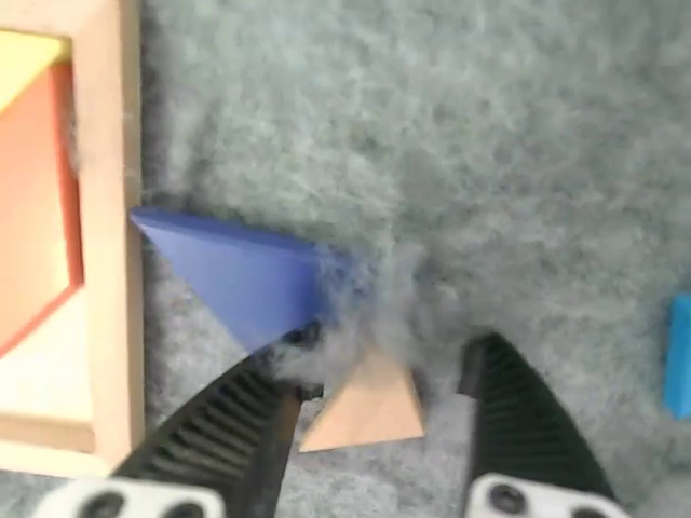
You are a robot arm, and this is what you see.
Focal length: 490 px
From the viewpoint of this photo, point (274, 457) is 96 mm away.
The camera sees point (668, 98) at a depth of 101 mm.
Between point (38, 37) and point (547, 25), the distance is 98 mm.
A string stretched from point (497, 416) to point (274, 457) would measure 44 mm.
Between point (382, 401) and point (295, 36), the one lying at greater depth is point (382, 401).
From the look of it, point (497, 416) is 94 mm from the camera.
